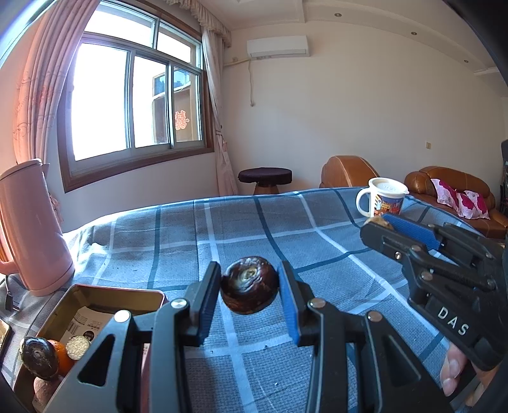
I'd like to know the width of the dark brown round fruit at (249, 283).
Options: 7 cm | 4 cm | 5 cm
4 cm
